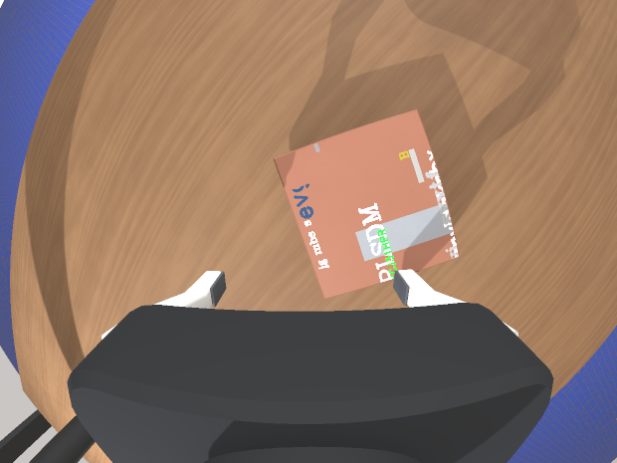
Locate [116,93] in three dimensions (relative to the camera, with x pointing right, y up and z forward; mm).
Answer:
(-174, 126, 192)

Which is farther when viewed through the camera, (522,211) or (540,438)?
(540,438)

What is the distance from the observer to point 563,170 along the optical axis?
150mm

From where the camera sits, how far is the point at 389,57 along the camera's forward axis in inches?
6.21

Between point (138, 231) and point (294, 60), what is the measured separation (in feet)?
0.614

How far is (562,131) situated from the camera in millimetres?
144

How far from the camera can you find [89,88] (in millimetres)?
195

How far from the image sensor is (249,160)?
0.614 ft

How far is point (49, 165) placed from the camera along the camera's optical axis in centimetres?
22.2

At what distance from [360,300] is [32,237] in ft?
1.389

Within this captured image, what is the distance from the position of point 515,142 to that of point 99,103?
35.6 centimetres

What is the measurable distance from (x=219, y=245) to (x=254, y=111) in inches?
3.98

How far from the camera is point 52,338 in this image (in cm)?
29.1

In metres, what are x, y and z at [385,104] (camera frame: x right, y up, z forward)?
(0.050, 0.083, 0.166)

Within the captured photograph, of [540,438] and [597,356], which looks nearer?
[597,356]

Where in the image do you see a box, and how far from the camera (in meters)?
(369, 204), 0.146 meters

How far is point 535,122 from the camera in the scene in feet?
0.485
